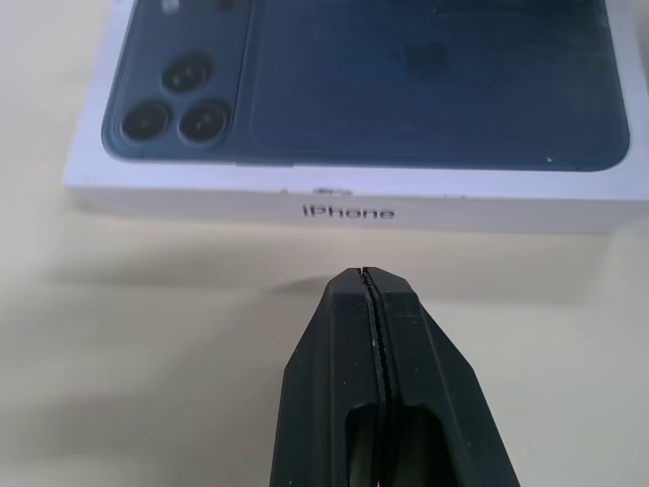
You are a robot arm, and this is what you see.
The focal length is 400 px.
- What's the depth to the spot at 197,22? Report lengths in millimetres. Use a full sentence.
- Along the camera's viewing axis, the spot at 197,22 is 115 millimetres out.
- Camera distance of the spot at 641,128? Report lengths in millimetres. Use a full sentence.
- From the lens, the spot at 641,128 is about 98 millimetres away.
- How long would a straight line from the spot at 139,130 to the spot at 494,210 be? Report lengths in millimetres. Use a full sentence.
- A string stretched from the spot at 139,130 to the spot at 494,210 would measure 96 millimetres.
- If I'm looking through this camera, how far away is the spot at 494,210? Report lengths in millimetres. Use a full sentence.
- Relative to the camera, the spot at 494,210 sits at a depth of 101 millimetres.
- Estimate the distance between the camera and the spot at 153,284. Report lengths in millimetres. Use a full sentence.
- The spot at 153,284 lies at roughly 112 millimetres from the camera.
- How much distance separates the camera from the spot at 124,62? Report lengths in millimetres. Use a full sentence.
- From the viewpoint of this photo, the spot at 124,62 is 113 millimetres away.
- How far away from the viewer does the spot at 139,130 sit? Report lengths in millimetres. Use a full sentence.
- The spot at 139,130 lies at roughly 107 millimetres from the camera.
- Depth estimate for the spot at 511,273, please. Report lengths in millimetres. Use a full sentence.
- The distance between the lens and the spot at 511,273 is 109 millimetres.
